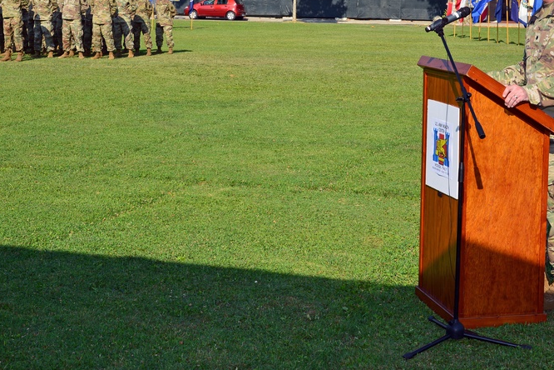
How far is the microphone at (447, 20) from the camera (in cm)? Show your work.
Edge pixels: (425, 30), (470, 8)
Actual size across the line of sight ≈ 25.2 cm
Apparent size = √((470 - 425)² + (30 - 8)²) = 50 px
Focal length ≈ 840 px
Distance = focal length × actual size / apparent size = 840 × 25.2 / 50 = 423.4 cm
